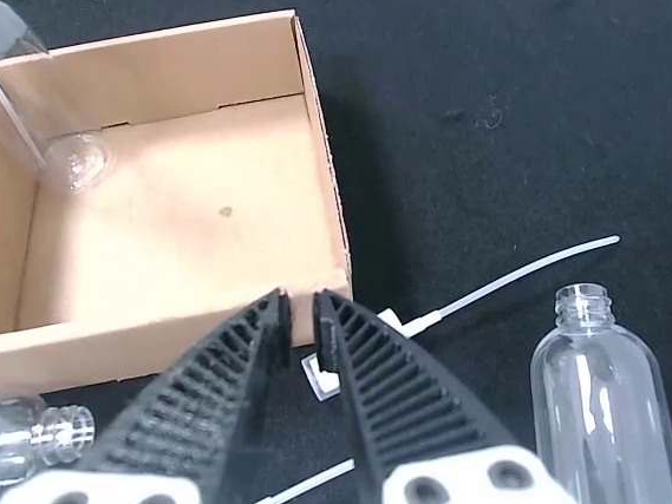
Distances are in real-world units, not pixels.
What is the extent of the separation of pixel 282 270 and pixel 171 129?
111mm

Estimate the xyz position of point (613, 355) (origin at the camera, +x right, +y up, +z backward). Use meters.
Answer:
(0.093, -0.035, -0.180)

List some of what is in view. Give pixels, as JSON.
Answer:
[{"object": "cardboard box", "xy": [321, 185]}]

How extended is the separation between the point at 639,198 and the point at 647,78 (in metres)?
0.077

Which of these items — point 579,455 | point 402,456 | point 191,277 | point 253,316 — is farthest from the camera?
point 191,277

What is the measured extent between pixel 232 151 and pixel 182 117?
0.040m

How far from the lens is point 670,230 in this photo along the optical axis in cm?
23.6

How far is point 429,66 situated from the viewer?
298 millimetres

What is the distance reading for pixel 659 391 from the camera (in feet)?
0.572

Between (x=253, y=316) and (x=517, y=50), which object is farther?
(x=517, y=50)

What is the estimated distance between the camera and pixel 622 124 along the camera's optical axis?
0.265 meters

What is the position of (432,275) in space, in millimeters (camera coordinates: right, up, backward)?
(43, -10, -238)

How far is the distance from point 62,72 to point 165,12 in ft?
0.371

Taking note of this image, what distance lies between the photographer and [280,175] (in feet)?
0.885

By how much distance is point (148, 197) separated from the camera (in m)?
0.272

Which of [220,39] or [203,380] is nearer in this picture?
[203,380]

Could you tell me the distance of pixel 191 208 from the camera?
266 millimetres

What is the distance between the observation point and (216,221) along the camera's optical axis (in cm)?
26.1
